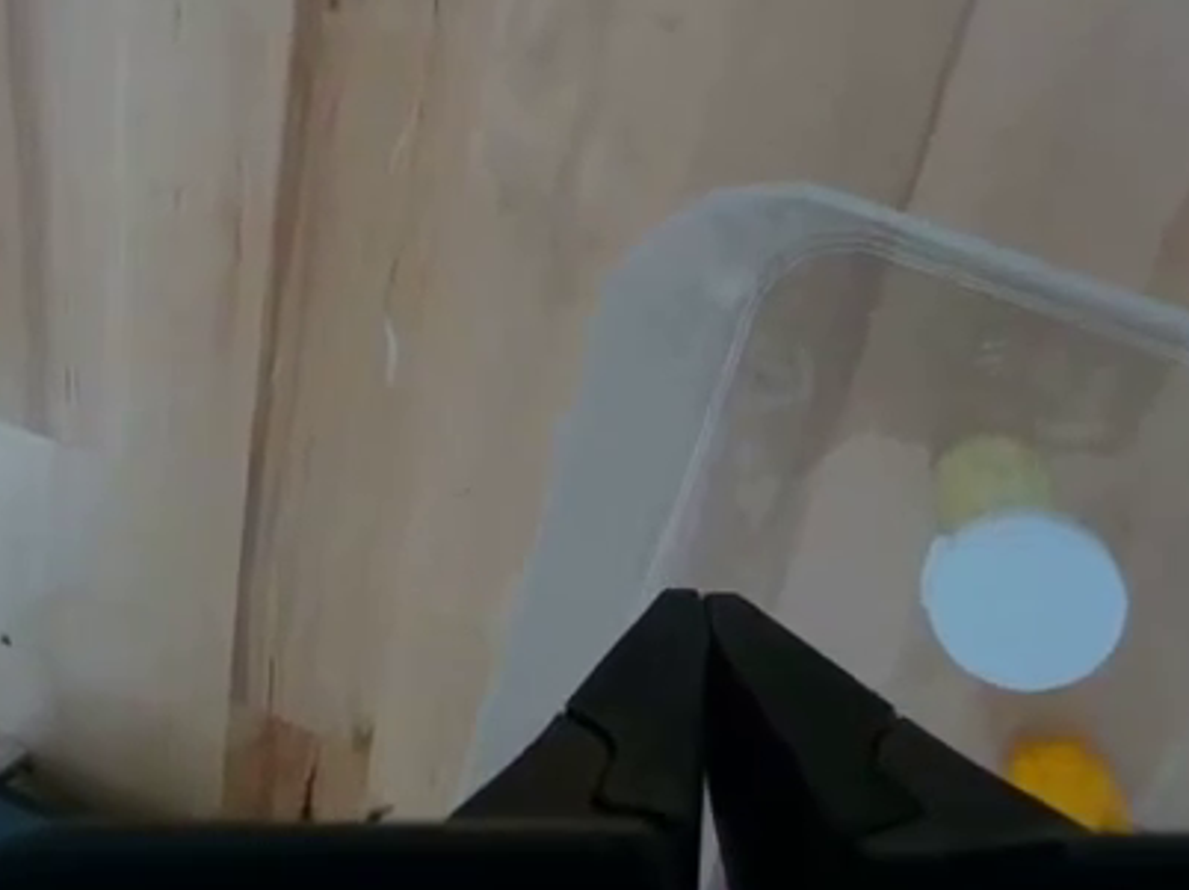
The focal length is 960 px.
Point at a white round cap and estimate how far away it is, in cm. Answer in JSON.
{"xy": [1021, 583], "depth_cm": 13.9}
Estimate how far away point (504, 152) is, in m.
0.208
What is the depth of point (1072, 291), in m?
0.185
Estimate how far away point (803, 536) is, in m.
0.215
